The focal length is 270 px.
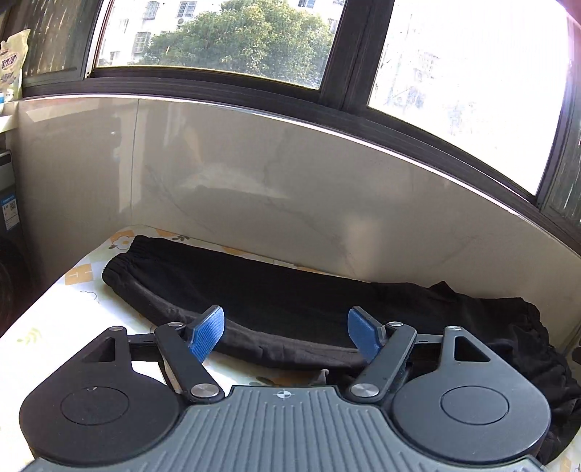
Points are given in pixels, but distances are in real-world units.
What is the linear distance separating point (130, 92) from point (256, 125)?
1.140ft

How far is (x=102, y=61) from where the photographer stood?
478mm

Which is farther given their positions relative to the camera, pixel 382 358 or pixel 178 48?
pixel 178 48

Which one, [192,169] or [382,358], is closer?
[382,358]

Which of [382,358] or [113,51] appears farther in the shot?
[113,51]

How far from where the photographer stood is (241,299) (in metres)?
0.421

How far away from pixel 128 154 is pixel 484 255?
799mm

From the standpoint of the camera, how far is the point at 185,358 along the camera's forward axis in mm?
73

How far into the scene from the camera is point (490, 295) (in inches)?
20.23

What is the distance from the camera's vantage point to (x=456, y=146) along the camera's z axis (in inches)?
20.92

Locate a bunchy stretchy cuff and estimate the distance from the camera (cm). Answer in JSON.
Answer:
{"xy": [124, 261], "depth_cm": 37.9}

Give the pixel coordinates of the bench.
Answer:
(55, 327)

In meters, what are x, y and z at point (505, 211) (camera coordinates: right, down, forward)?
(0.478, -0.070, 0.447)

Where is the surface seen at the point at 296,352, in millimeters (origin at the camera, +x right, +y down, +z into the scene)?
(10, 134, 316)

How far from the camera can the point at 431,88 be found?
480 millimetres

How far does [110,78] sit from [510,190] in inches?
41.35

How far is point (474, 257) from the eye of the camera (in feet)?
1.664

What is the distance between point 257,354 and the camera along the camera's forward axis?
0.315 m

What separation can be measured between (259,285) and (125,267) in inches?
8.98
